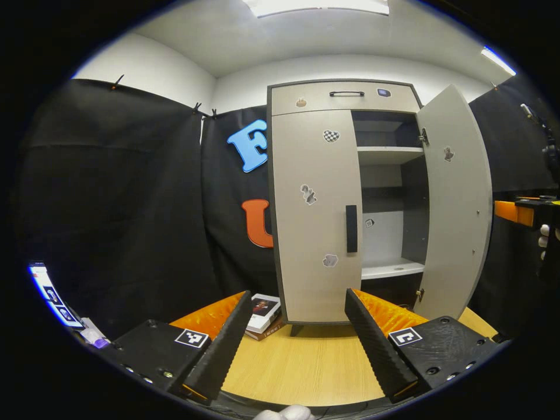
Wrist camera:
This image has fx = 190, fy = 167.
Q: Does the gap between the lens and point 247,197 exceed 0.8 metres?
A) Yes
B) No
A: A
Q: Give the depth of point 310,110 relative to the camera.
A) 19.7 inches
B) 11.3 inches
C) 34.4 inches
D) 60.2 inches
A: A
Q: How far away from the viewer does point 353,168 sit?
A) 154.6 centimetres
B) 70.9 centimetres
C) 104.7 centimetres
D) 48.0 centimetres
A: D
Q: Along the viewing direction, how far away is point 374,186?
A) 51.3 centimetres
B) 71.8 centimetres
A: B
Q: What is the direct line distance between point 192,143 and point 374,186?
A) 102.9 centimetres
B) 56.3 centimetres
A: A
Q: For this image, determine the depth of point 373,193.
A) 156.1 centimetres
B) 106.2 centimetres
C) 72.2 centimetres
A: C
